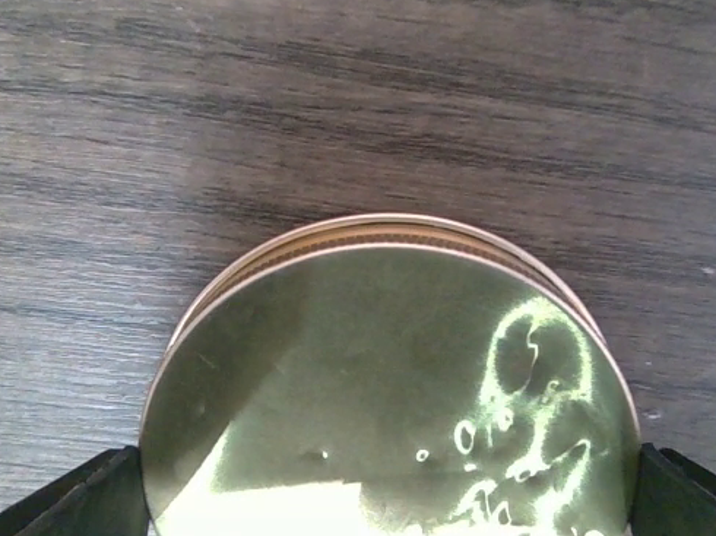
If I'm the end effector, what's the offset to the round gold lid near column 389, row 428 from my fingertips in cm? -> right: 0.0, then up: 1.3, then back: 0.2
